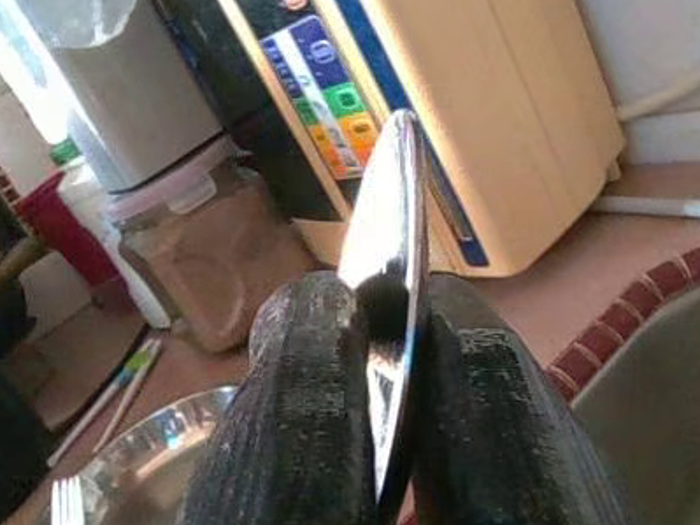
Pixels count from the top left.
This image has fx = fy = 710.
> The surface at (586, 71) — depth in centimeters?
44.8
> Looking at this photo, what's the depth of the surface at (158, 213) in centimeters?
52.8
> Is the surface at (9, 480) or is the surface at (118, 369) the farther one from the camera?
surface at (118, 369)
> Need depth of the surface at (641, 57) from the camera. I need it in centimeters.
45.0
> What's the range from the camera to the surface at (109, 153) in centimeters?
53.6
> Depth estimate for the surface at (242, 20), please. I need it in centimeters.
44.2
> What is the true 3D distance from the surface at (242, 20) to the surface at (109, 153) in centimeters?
16.5
